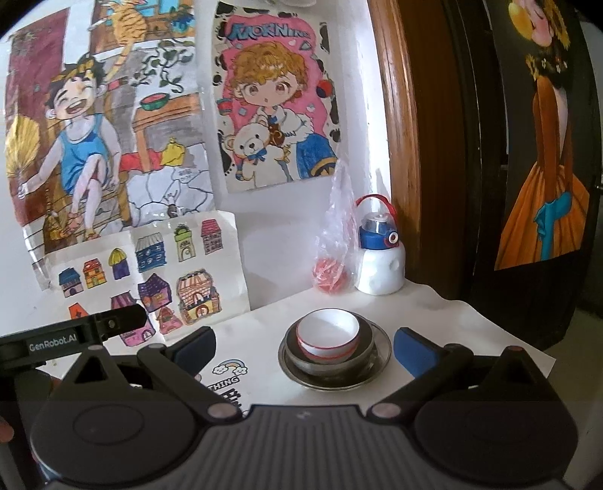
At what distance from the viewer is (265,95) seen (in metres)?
0.45

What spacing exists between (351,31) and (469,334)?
2.230ft

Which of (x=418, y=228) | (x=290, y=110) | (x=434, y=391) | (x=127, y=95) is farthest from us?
(x=418, y=228)

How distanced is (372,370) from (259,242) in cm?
31.9

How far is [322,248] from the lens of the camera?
0.56m

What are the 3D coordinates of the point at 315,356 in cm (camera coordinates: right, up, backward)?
(1.5, -12.2, -34.8)

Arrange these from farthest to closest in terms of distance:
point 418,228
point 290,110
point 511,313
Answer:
point 511,313 → point 418,228 → point 290,110

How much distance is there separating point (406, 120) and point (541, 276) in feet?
2.68

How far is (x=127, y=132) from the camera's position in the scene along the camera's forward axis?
1.149ft

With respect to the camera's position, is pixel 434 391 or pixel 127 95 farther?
pixel 127 95

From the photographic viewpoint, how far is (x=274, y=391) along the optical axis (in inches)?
14.49

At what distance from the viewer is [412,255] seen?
0.59 metres

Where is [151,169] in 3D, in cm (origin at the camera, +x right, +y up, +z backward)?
(-25.2, 15.2, -39.4)

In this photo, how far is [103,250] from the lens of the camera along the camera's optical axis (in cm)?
38.5

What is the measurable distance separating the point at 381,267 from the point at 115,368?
0.50m

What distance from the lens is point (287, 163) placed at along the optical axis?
51.7cm

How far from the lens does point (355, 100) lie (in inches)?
21.46

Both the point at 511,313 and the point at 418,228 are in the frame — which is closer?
the point at 418,228

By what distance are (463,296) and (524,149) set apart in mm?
492

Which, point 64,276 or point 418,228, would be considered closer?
point 64,276

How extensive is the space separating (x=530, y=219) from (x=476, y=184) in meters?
0.28

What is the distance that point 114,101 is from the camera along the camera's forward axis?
317 millimetres

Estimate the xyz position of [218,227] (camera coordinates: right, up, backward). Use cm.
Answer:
(-15.4, 6.1, -48.5)
